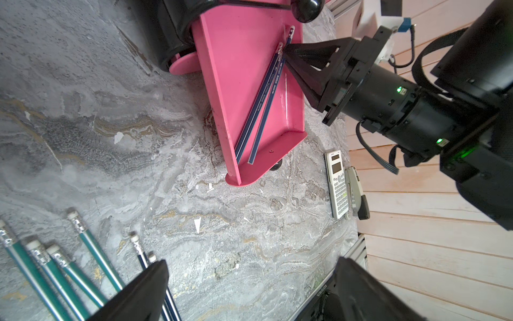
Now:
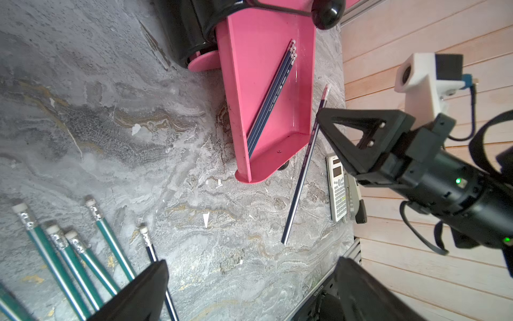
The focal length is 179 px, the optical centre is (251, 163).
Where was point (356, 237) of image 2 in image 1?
[360, 234]
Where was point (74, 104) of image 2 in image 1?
[51, 116]
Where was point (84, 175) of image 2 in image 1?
[64, 187]
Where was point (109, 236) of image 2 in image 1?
[93, 248]
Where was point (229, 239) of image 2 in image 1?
[224, 244]
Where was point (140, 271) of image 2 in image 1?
[130, 280]
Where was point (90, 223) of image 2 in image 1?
[74, 236]
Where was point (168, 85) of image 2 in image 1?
[150, 90]
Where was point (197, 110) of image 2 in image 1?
[183, 113]
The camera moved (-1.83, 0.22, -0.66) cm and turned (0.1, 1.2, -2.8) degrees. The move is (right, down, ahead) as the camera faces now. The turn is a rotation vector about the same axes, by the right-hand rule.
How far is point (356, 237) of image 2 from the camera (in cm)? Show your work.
In image 1: (360, 234)
Lens distortion: small
Without the rotation = (360, 234) rotated by (-0.1, -1.2, 2.8) degrees = (351, 239)
Disparity in x = 351 - 356 = -5 px, too small to triangulate
Estimated depth ≈ 64.3 cm
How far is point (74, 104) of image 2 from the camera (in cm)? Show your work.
In image 1: (51, 116)
Lens distortion: small
Without the rotation = (51, 116) rotated by (-0.1, -1.2, 2.8) degrees = (45, 105)
Disparity in x = 45 - 74 = -29 px
Pixels from centre = 45 - 251 = -206 px
Depth = (focal length × move right - pixels from centre × move ahead) / disparity = (179 × (-1.83) - (-206) × (-0.66)) / (-29) = (-327.57 - 135.96) / (-29) = -463.53 / (-29) = 16.0 cm
